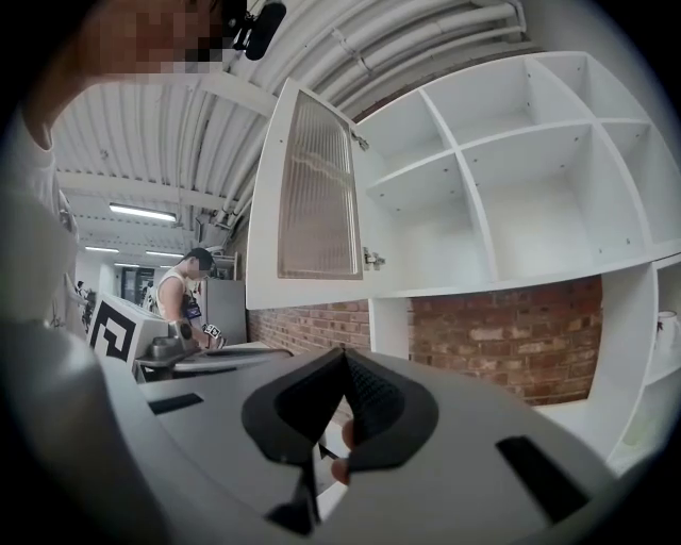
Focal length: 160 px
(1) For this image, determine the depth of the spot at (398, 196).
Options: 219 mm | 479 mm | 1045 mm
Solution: 479 mm
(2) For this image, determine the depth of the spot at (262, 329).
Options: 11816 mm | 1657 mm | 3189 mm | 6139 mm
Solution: 1657 mm
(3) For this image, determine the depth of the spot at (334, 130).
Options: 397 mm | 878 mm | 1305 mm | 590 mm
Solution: 397 mm
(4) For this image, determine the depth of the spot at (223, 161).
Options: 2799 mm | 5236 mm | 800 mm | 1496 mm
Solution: 1496 mm
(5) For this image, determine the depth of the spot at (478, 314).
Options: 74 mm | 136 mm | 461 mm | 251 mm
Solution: 461 mm
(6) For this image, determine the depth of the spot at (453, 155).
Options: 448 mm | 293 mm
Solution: 293 mm
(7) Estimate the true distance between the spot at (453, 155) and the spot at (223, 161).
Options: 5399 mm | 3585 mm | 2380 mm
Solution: 2380 mm
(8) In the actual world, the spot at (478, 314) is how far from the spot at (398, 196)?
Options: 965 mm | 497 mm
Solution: 497 mm
